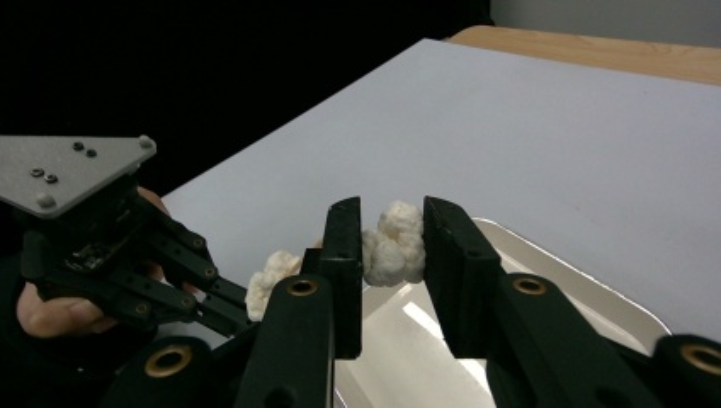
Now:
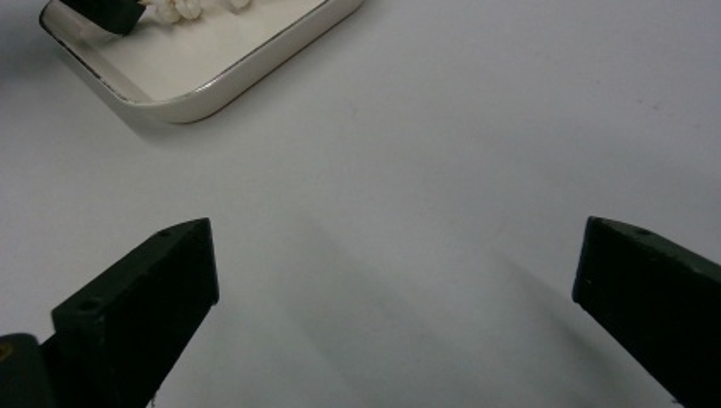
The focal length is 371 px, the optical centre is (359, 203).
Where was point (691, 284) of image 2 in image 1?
on the gripper
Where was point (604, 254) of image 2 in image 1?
on the gripper
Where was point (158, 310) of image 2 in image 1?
on the gripper
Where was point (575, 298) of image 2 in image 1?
on the gripper
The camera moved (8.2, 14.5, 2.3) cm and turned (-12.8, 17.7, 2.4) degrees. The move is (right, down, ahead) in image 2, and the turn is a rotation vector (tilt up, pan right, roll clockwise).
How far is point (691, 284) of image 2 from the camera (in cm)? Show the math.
Same point in image 1: it moves with the camera, so can't triangulate
Depth by eye ≈ 6.2 cm
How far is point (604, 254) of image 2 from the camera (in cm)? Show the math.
Same point in image 1: it moves with the camera, so can't triangulate
Depth by eye ≈ 7.9 cm
